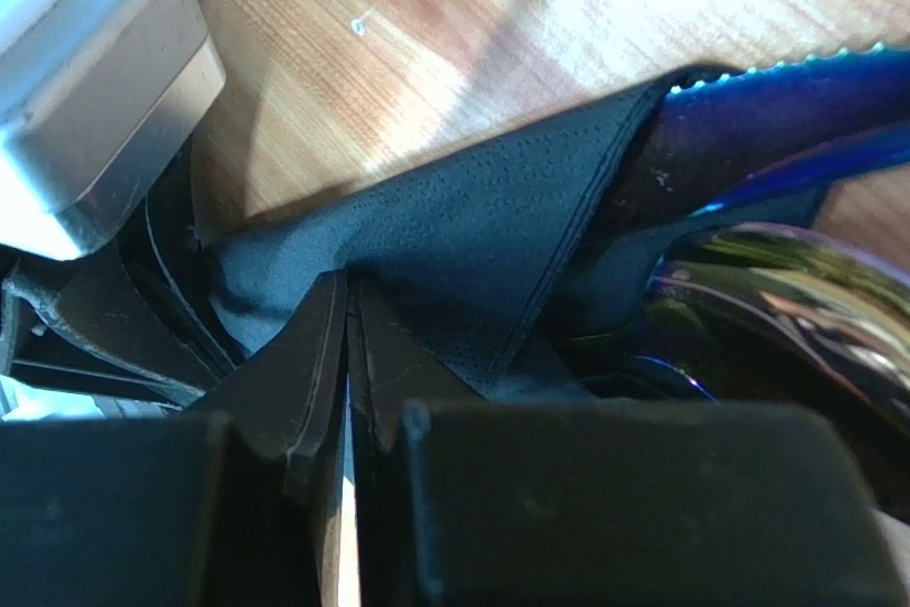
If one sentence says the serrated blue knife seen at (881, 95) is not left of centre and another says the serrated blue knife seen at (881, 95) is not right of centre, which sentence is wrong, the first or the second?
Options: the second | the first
the second
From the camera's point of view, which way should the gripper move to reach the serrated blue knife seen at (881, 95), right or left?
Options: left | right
right
